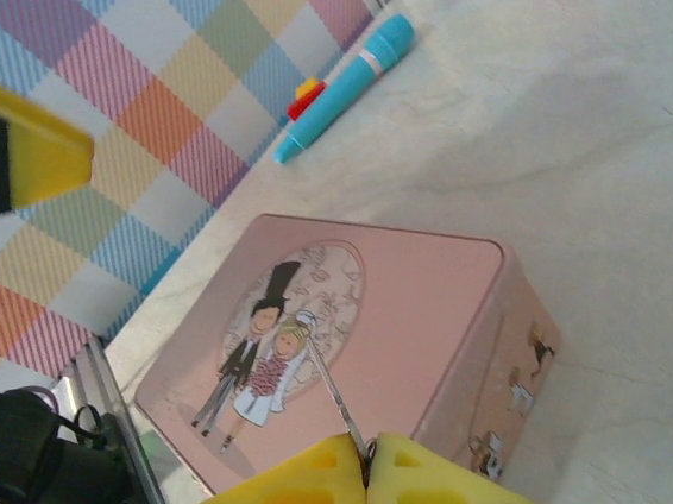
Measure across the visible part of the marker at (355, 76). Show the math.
True span ~ 23.4 cm
Edges: (274, 157), (409, 23)
Apparent span = sqrt((409 - 274)**2 + (157 - 23)**2) = 190 px
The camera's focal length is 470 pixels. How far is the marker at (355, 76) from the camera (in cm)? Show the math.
Distance = focal length * true span / apparent span = 470 * 23.4 / 190 = 57.9 cm
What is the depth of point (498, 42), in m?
0.483
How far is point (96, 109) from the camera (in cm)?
61.8
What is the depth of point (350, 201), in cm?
48.3
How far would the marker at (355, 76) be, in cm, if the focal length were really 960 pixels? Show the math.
Distance = focal length * true span / apparent span = 960 * 23.4 / 190 = 118.2 cm
